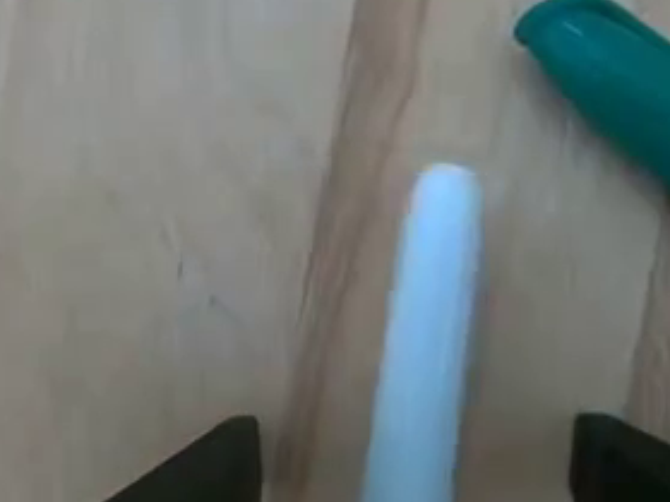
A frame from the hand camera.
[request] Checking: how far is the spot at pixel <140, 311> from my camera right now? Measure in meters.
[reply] 0.102m
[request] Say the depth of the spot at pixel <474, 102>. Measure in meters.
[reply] 0.100m
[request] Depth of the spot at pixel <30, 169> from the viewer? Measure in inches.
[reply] 4.0in
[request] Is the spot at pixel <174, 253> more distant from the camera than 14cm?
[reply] no
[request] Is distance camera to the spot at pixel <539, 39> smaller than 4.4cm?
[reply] no
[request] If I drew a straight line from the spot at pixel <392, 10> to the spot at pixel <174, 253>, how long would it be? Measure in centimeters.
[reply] 4.2cm
